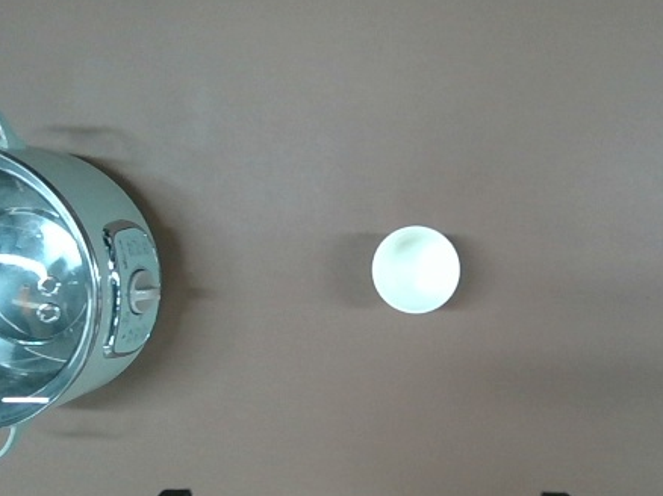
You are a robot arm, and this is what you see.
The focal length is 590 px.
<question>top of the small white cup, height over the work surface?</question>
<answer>It reaches 80 mm.</answer>
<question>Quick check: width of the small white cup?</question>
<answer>Approximately 77 mm.</answer>
